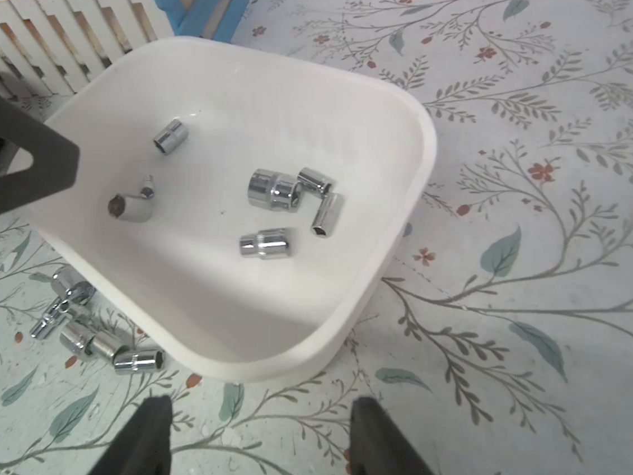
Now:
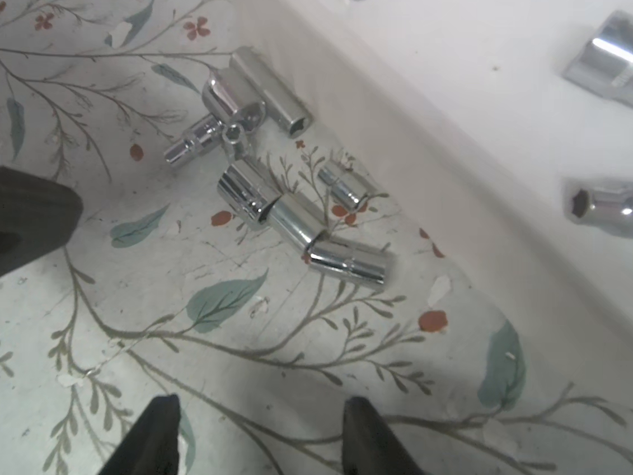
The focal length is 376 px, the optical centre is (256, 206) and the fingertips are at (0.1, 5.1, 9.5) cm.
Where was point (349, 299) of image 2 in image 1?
[147, 384]
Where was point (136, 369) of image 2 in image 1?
out of view
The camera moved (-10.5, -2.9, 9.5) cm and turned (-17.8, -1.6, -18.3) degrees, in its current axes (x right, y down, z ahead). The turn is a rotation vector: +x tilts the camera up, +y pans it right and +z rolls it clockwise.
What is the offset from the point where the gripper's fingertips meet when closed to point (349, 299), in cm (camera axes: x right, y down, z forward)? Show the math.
In image 1: (147, 384)
Lens distortion: small
Corrected for the turn = (147, 384) rotated by (17.8, 1.6, 18.3) degrees = (137, 220)
Shift in x = 137 − 349 = -212 px
Pixels from centre = 137 − 256 = -119 px
Depth = (focal length × move right − pixels from centre × move ahead) ÷ shift = (376 × (-10.5) − (-119) × 9.5) ÷ (-212) = (-3948 − (-1130.5)) ÷ (-212) = -2817.5 ÷ (-212) = 13.3 cm
Right of the camera ≈ 3.3 cm
Down from the camera ≈ 3.1 cm
Offset = (right, down, depth) − fingertips = (3.3, 3.1, 13.3) − (0.1, 5.1, 9.5) = (3.2, -2.0, 3.8) cm
Between the fingers? no
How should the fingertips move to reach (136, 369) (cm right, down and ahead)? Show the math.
In image 1: out of view, so can't triangulate
Depth by eye ≈ 13.5 cm
Right of the camera ≈ -4.3 cm
Down from the camera ≈ 5.5 cm
Offset = (right, down, depth) − fingertips = (-4.3, 5.5, 13.5) − (0.1, 5.1, 9.5) = (-4.4, 0.4, 4.0) cm
Between the fingers? no
